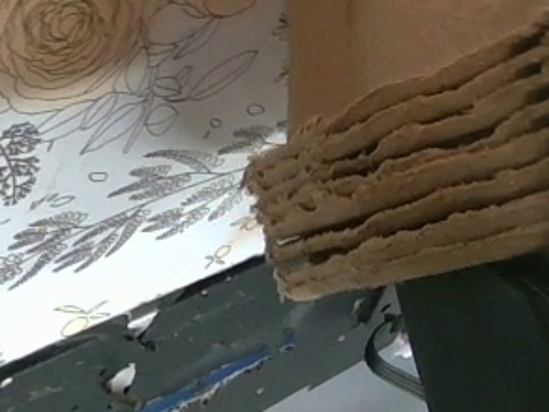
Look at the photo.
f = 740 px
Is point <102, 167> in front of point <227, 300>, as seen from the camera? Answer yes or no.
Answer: Yes
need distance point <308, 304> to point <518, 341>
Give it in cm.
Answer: approx 21.7 cm
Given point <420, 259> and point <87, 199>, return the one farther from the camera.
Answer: Looks like point <87, 199>.
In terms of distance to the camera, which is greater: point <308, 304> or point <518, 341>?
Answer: Point <308, 304> is farther.
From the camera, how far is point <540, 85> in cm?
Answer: Point <540, 85> sits about 9.8 cm away.
